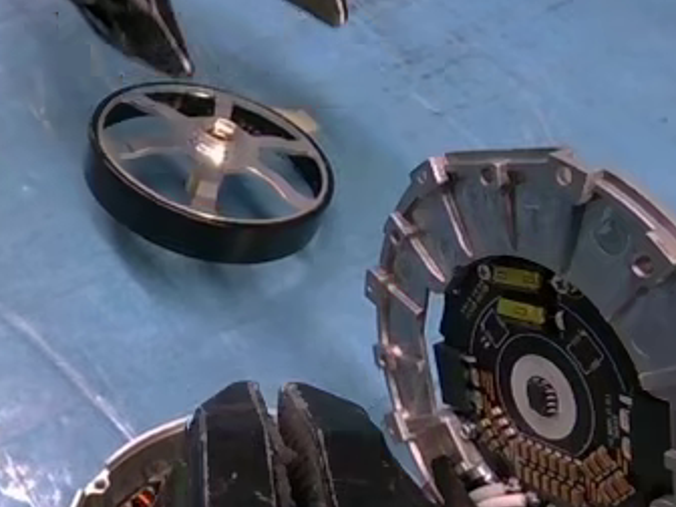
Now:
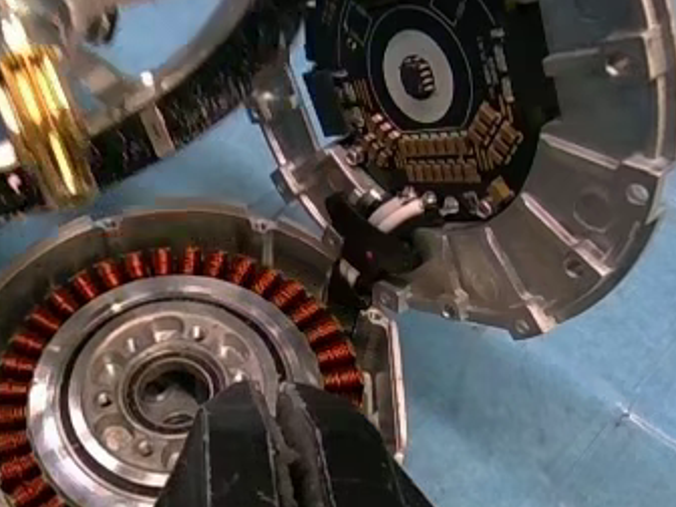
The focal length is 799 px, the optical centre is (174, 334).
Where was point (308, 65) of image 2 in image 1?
[439, 338]
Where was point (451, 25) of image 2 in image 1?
[584, 372]
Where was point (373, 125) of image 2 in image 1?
[491, 415]
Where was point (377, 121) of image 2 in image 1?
[496, 414]
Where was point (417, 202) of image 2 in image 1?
[520, 496]
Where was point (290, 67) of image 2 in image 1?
[423, 337]
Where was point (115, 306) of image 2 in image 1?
hidden
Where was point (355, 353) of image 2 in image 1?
out of view
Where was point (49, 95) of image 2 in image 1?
moved
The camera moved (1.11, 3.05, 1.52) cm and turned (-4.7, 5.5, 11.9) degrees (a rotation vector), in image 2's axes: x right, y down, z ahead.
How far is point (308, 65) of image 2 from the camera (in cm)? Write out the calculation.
In image 1: (439, 338)
Lens distortion: small
Corrected for the turn = (439, 338) rotated by (4.7, -5.5, -11.9) degrees = (347, 228)
Disparity in y = 228 - 65 = 163 px
Pixels from centre = 228 - 334 = -106 px
Depth = (focal length * move down - pixels from centre * move ahead) / disparity = (799 * 3.05 - (-106) * 1.52) / 163 = (2436.95 - (-161.12)) / 163 = 2598.07 / 163 = 15.9 cm
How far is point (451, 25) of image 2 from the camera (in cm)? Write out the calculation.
In image 1: (584, 372)
Lens distortion: small
Corrected for the turn = (584, 372) rotated by (4.7, -5.5, -11.9) degrees = (486, 232)
Disparity in y = 232 - 25 = 207 px
Pixels from centre = 232 - 334 = -102 px
Depth = (focal length * move down - pixels from centre * move ahead) / disparity = (799 * 3.05 - (-102) * 1.52) / 207 = (2436.95 - (-155.04)) / 207 = 2591.99 / 207 = 12.5 cm
